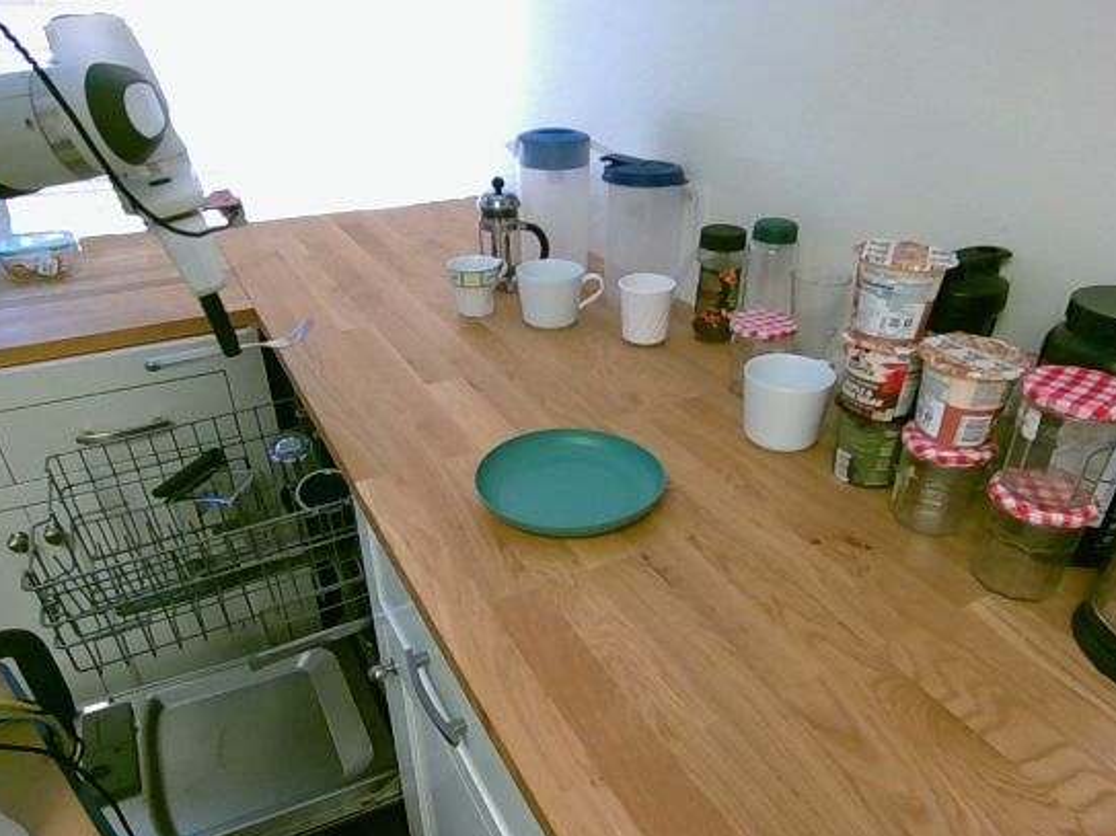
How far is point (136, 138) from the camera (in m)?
0.719
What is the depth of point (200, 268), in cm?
81.1
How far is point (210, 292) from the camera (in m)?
0.898
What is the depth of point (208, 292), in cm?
89.7
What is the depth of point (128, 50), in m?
0.757
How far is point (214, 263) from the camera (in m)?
0.817
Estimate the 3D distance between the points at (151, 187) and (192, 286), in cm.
10.0
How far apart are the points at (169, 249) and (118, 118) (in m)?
0.128
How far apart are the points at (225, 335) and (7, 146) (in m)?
0.282
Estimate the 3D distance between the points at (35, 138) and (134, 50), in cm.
14.7
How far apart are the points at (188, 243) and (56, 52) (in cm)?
18.4
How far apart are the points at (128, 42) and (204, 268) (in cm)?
21.4
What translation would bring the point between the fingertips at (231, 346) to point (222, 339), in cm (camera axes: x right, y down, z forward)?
-0.2, -0.4, -1.9
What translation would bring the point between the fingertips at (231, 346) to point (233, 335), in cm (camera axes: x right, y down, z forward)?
0.9, -0.9, -1.5
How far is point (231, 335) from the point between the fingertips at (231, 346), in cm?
2.0
